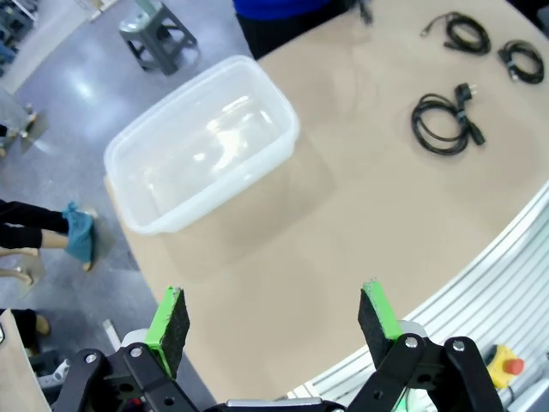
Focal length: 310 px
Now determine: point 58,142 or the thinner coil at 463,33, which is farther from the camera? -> point 58,142
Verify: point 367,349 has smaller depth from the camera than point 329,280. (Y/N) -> N
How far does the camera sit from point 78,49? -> 219.2 cm
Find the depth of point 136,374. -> 8.0 cm
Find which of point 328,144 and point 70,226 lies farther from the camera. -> point 70,226
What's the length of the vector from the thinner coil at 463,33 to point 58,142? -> 253.6 cm
